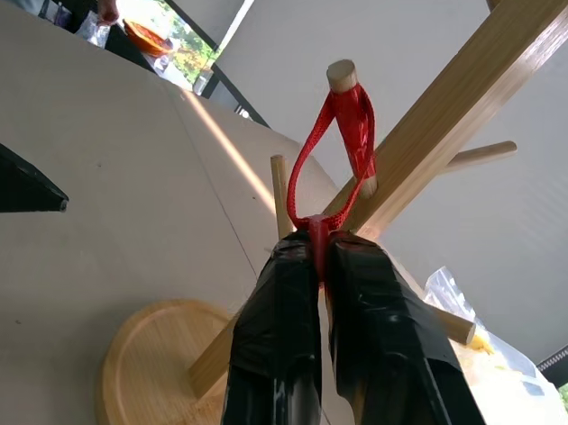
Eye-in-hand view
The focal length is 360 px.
> In three-dimensional space, how far apart are the surface at 442,76 and the surface at 484,105?
Roughly 19 mm.
> Seen from the camera, which is farther off, the surface at 442,76 or the surface at 207,104?
The surface at 207,104 is more distant.
> From this vantage point, how far off is the surface at 489,65?
Roughly 127 mm.
> Between the surface at 185,153 and the surface at 484,105, which is further from where the shot was taken?
The surface at 185,153 lies farther out.
